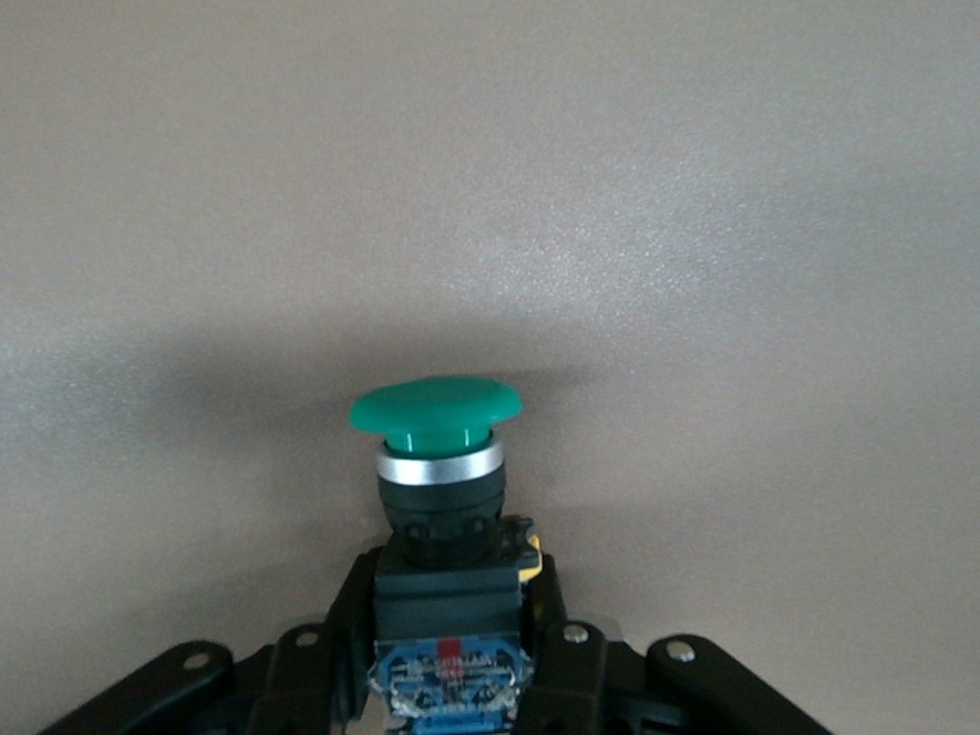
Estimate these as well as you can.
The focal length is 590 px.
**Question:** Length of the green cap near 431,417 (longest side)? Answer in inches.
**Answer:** approximately 1.4 in

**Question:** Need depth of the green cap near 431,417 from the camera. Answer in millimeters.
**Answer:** approximately 127 mm

